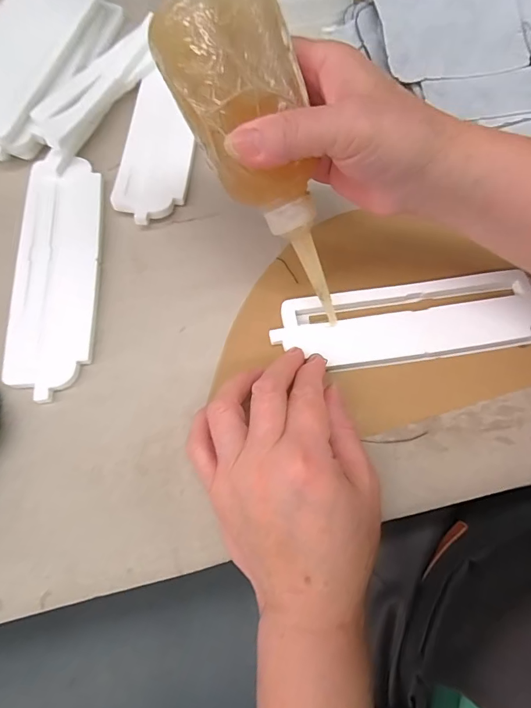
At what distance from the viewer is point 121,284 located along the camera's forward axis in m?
0.288

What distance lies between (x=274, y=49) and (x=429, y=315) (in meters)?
0.182

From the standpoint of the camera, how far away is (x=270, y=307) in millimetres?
290

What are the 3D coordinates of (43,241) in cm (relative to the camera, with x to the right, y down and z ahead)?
(-15.6, -7.9, 29.1)

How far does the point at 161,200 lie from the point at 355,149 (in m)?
0.161

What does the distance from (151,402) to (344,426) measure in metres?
0.120

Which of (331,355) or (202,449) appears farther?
(331,355)

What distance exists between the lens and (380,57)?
0.340 m

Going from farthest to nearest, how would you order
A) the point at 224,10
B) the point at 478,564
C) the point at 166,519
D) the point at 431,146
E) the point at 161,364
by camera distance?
the point at 478,564
the point at 161,364
the point at 166,519
the point at 431,146
the point at 224,10

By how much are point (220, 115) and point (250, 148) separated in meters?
0.021

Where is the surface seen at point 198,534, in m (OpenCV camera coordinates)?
(-0.039, 0.104, 0.236)

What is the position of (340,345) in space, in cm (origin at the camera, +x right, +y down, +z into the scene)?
(5.0, -0.6, 27.4)

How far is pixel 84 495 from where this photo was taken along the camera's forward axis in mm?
241

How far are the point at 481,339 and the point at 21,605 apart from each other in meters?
0.318

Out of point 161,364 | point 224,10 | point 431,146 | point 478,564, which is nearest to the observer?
point 224,10

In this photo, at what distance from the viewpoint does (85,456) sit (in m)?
0.249

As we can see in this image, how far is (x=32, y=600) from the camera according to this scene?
0.726 ft

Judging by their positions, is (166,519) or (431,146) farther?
(166,519)

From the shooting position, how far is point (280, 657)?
0.195 m

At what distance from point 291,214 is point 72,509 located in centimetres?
21.1

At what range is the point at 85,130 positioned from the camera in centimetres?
32.4

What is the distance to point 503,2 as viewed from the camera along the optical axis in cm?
32.1

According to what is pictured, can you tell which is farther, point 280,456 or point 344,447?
point 344,447
